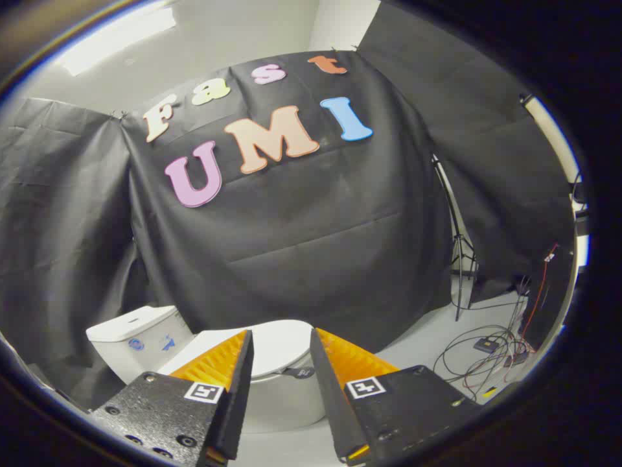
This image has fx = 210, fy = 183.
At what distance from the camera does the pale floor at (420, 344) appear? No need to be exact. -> 58 cm
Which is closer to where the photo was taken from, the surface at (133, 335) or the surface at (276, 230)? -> The surface at (133, 335)
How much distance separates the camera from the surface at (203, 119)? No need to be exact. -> 82 cm
